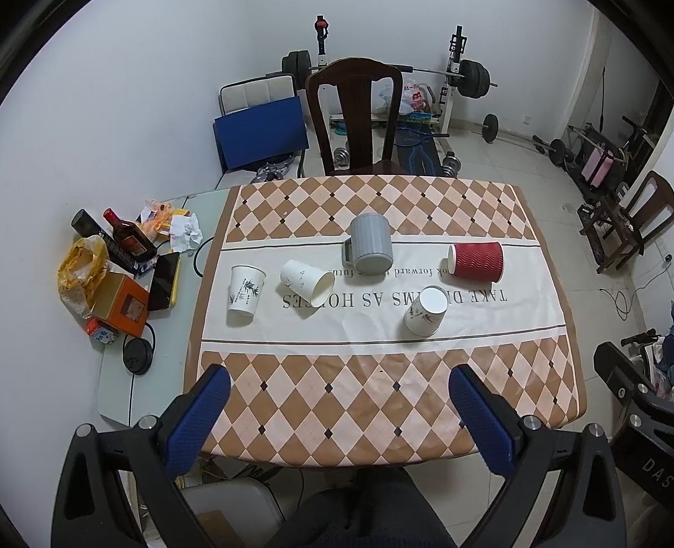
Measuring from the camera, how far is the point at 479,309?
493 millimetres

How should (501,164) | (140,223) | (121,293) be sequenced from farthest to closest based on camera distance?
1. (501,164)
2. (140,223)
3. (121,293)

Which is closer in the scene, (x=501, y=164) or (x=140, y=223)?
(x=140, y=223)

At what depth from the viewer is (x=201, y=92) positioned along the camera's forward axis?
0.901m

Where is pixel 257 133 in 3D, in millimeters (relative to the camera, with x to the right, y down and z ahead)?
(-393, -704, 1150)

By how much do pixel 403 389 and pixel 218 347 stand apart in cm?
36.8

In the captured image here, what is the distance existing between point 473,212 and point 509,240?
0.122 meters

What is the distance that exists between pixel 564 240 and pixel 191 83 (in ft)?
8.075

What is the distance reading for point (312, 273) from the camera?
482 millimetres

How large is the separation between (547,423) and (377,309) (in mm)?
453

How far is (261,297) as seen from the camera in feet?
1.760

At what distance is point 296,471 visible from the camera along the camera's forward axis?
888 millimetres

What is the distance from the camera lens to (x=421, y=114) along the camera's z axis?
171.2cm

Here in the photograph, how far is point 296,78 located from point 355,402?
75.76 inches

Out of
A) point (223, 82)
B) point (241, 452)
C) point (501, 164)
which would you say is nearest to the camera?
point (241, 452)

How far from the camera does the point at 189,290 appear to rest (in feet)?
1.834

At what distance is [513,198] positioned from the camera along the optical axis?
25.68 inches

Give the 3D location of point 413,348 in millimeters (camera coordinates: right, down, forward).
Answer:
(142, 138, 465)

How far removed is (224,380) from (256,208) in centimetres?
63.0

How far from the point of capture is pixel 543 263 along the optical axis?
53.7 cm

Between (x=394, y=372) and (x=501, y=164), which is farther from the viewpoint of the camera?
(x=501, y=164)

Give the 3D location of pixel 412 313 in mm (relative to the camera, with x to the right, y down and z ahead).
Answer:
(135, 70, 457)

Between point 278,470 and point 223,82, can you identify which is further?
point 223,82
